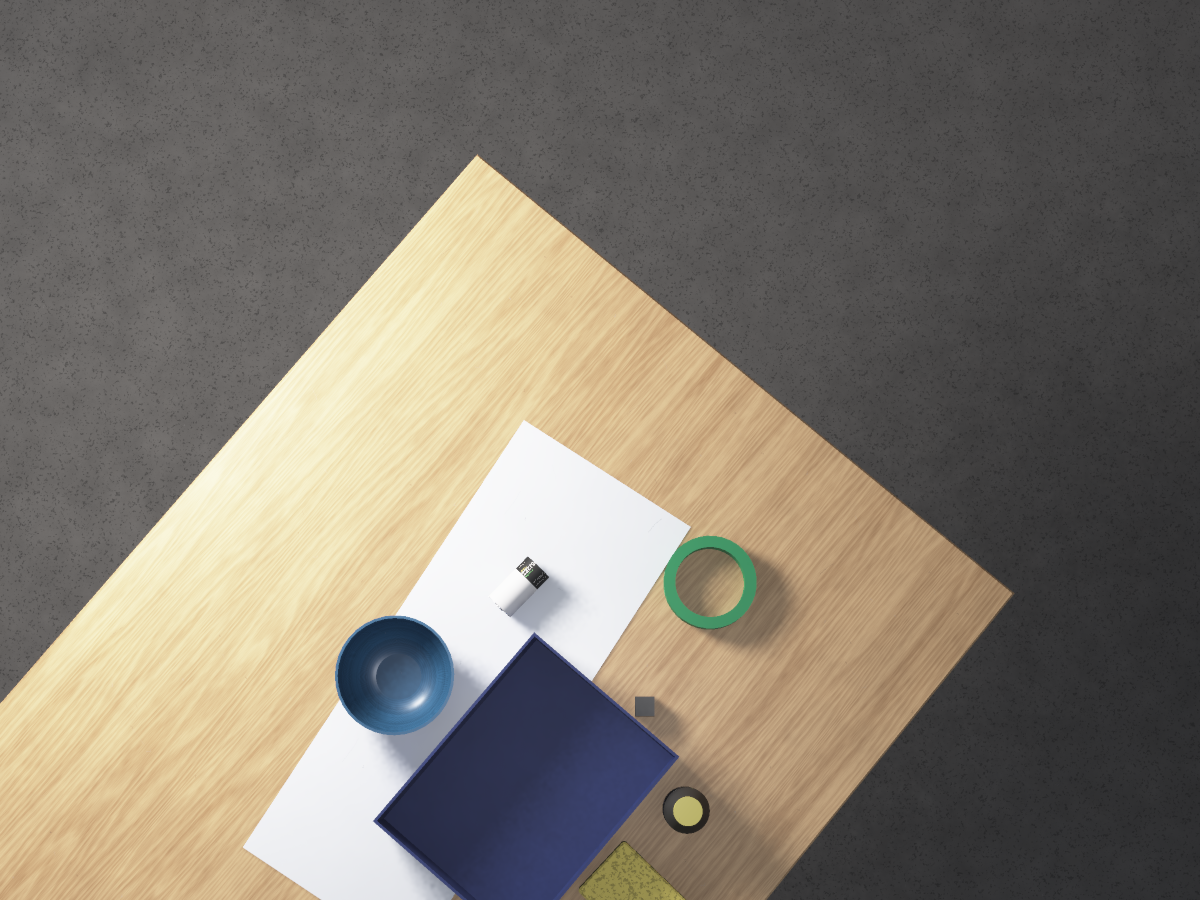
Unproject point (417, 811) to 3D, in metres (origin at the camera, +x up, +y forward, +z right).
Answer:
(-0.390, 2.303, -0.197)

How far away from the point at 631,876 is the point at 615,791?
9.4 cm

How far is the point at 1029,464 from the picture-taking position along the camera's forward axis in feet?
10.873

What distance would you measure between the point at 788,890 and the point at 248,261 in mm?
1282

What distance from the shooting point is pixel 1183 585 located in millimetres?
3288

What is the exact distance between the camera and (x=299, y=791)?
230.9 centimetres

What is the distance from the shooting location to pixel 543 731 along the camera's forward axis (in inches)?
91.15

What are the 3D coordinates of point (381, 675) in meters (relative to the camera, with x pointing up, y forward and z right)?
(-0.245, 2.323, -0.238)

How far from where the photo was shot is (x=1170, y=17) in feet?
11.198

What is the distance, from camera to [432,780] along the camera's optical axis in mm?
2308

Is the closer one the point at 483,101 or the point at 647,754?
the point at 647,754

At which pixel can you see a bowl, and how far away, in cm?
[394, 675], 232.3 cm

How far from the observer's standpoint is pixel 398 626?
90.87 inches

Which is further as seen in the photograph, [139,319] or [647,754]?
[139,319]

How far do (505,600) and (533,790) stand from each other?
8.17 inches

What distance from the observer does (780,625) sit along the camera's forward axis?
2335mm

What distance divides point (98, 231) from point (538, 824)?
4.885ft
